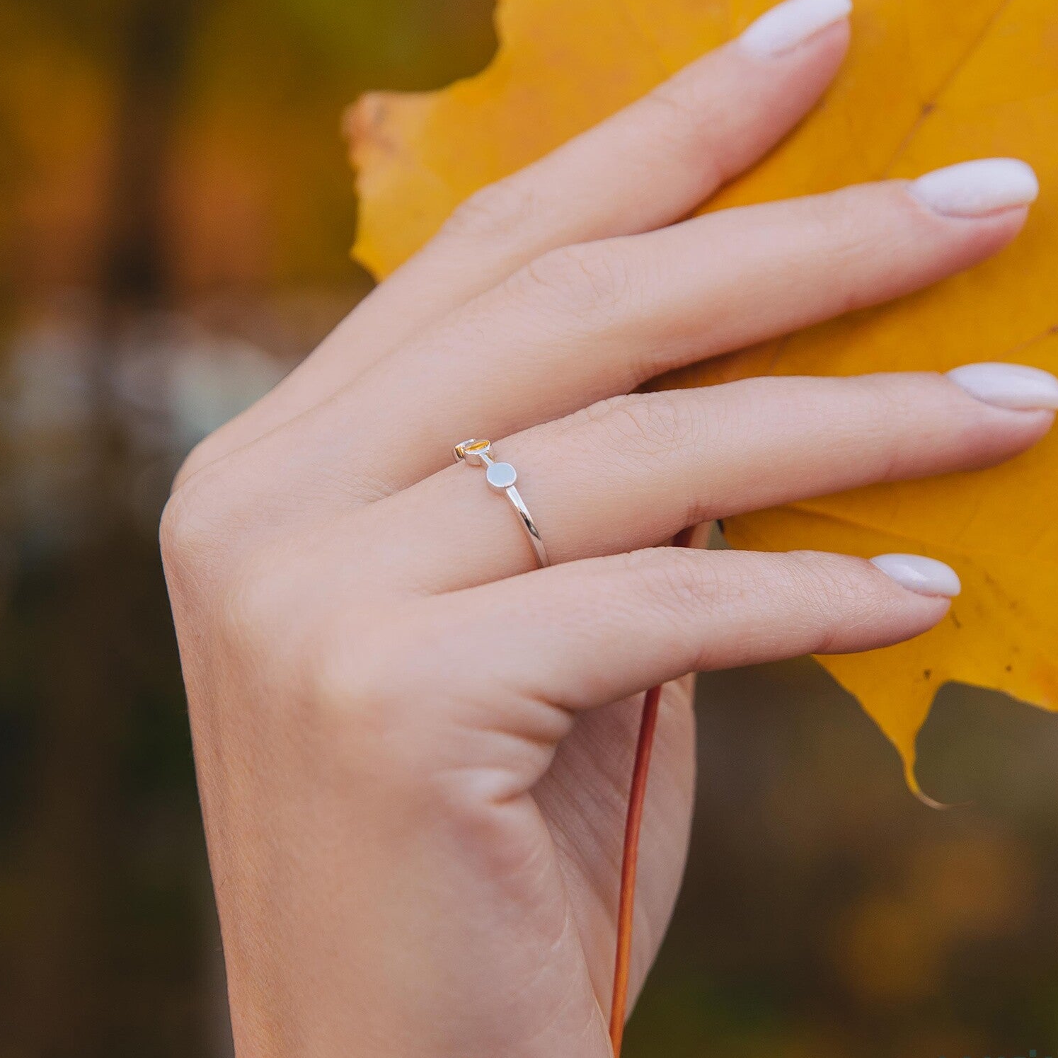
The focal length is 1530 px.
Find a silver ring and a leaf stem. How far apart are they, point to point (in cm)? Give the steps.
Silver ring: at (502, 484), depth: about 17.2 cm
Leaf stem: at (629, 845), depth: about 18.5 cm
Gap across the image: about 4.6 cm
Depth gap = 18.5 - 17.2 = 1.3 cm
Distance = sqrt(gap across the image^2 + depth gap^2) = sqrt(4.6^2 + 1.3^2) = 4.8 cm
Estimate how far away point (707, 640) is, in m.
0.170
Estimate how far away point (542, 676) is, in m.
0.166
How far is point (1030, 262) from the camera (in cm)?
17.9
